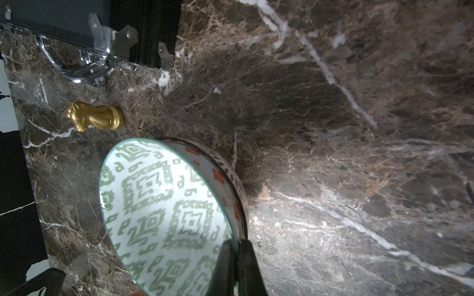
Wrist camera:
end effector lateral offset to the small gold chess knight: 160 millimeters to the left
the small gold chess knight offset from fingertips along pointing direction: 121 millimeters
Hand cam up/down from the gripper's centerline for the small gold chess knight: up
